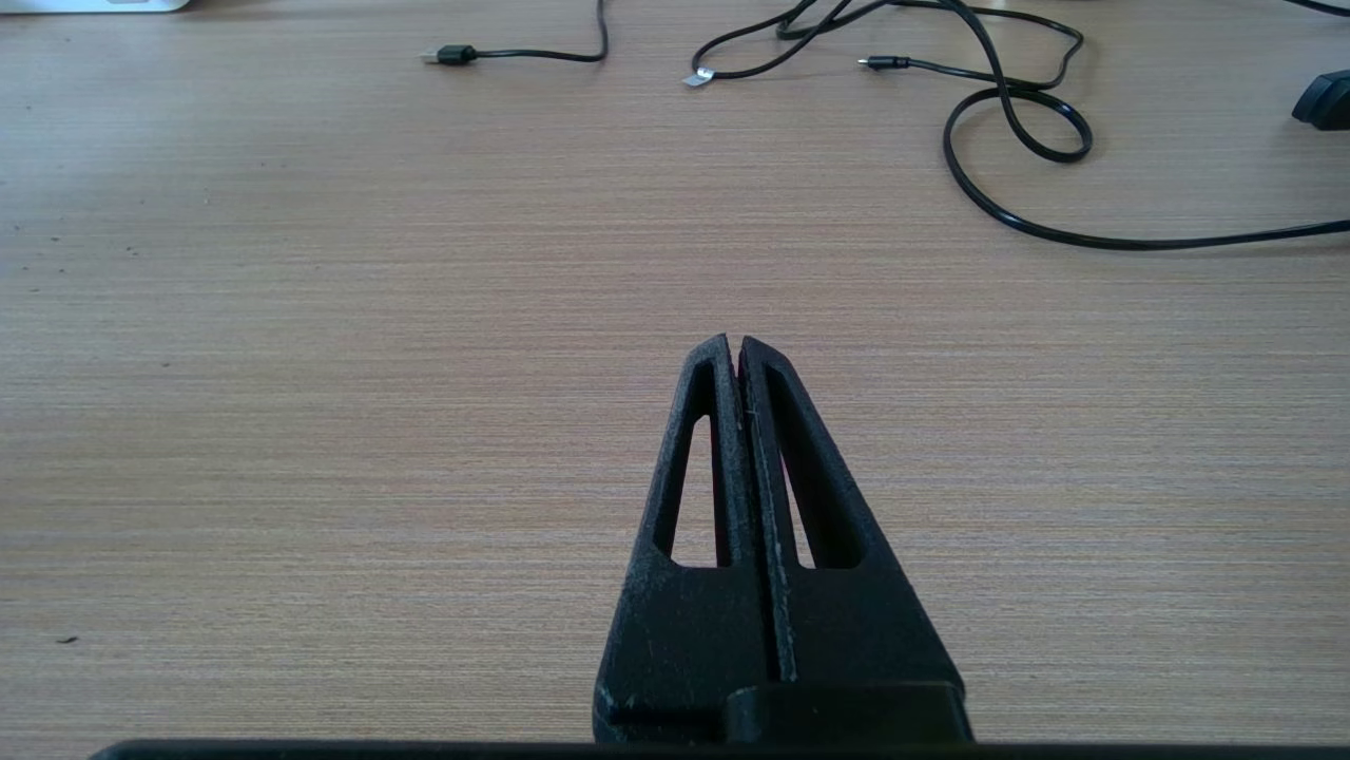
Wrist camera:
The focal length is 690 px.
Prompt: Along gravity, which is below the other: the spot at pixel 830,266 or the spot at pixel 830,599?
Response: the spot at pixel 830,266

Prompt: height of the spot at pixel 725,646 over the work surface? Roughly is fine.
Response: about 0.11 metres

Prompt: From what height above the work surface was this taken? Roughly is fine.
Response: about 0.18 metres

